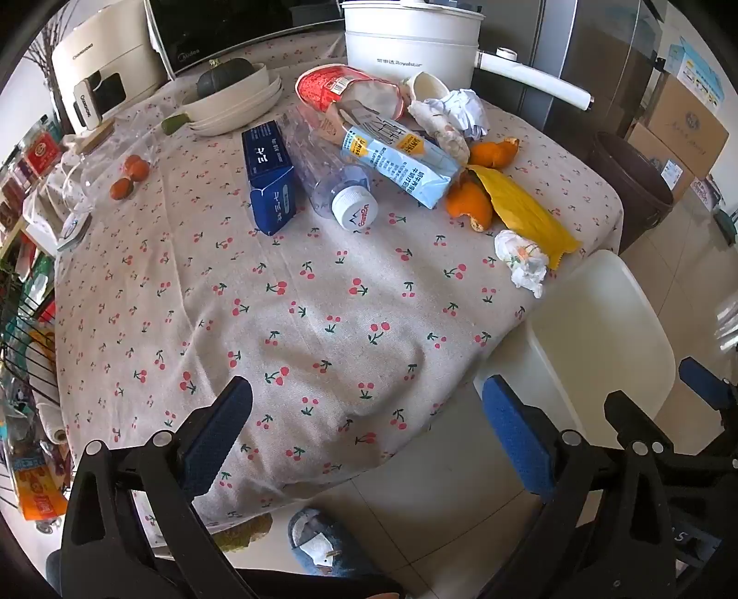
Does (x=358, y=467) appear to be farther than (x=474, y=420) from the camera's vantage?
No

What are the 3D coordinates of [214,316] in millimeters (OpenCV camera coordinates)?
(-129, 13, 214)

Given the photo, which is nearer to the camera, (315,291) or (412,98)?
(315,291)

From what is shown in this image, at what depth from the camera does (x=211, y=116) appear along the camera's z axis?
32.3cm

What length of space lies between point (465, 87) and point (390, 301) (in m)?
0.457

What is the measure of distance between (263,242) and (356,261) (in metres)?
0.093

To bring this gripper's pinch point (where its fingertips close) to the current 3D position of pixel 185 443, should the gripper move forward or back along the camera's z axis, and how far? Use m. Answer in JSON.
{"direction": "back", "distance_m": 0.067}

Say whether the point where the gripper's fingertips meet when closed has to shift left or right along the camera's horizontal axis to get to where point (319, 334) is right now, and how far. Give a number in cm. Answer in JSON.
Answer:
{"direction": "left", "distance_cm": 3.5}

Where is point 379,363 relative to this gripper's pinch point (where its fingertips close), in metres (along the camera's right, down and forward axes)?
(0.009, 0.007, 0.061)

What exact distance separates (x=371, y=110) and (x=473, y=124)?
0.125 meters

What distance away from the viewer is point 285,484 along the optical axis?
6.39 inches

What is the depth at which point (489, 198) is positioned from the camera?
0.735 ft

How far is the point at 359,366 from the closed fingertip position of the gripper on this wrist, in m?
0.062

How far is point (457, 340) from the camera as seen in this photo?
0.188 m

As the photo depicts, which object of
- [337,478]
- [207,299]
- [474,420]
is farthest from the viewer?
[474,420]

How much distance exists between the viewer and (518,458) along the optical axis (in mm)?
73

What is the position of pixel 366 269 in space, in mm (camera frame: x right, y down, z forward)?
(0, -26, 228)

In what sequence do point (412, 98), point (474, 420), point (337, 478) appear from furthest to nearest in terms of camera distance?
1. point (474, 420)
2. point (412, 98)
3. point (337, 478)

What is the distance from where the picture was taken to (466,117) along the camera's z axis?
10.38 inches

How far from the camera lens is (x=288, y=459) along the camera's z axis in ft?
0.546

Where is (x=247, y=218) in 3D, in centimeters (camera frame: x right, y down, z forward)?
(-12.4, -8.6, 26.7)

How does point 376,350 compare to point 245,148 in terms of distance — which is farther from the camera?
point 245,148

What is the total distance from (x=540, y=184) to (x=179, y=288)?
40.6 cm

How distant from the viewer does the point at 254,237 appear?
25.4cm

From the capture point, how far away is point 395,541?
37.7 cm

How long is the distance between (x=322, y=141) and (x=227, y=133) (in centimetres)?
28.2

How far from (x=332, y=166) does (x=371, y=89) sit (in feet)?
0.511
